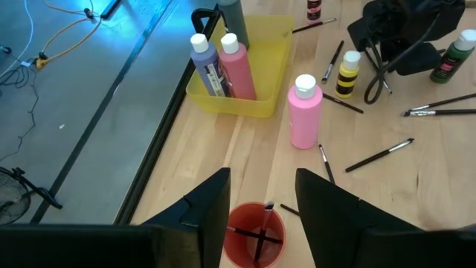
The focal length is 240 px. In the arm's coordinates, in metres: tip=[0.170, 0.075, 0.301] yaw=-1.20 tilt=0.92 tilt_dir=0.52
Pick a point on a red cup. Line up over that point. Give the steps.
Red cup: at (247, 214)
Where the gripper would land: (282, 244)
Gap right in the picture ≈ -0.046 m
Gap up in the picture ≈ 0.042 m
Picture right, in the arm's axes = (cos(yaw), sin(yaw)) = (cos(-1.20), sin(-1.20)) = (0.362, -0.932)
Picture up, in the arm's axes = (-sin(yaw), cos(yaw)) = (0.932, 0.362)
Move = gap right · picture right + gap up · picture up = -0.046 · (0.362, -0.932) + 0.042 · (0.932, 0.362) = (0.022, 0.058) m
New position = tip + move = (0.170, 0.075) + (0.022, 0.058) = (0.192, 0.133) m
Length of the move = √(0.022² + 0.058²) = 0.062 m
Lined up to begin with (within 0.02 m)? 0.062 ≥ 0.02, so no
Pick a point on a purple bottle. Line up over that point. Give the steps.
Purple bottle: at (204, 54)
Where the gripper would land: (282, 244)
Gap right in the picture ≈ -0.110 m
Gap up in the picture ≈ 0.312 m
Picture right, in the arm's axes = (cos(yaw), sin(yaw)) = (cos(-1.20), sin(-1.20)) = (0.362, -0.932)
Picture up, in the arm's axes = (-sin(yaw), cos(yaw)) = (0.932, 0.362)
Move = gap right · picture right + gap up · picture up = -0.110 · (0.362, -0.932) + 0.312 · (0.932, 0.362) = (0.251, 0.215) m
New position = tip + move = (0.170, 0.075) + (0.251, 0.215) = (0.421, 0.290) m
Length of the move = √(0.251² + 0.215²) = 0.330 m
Lined up to begin with (within 0.02 m)? 0.330 ≥ 0.02, so no
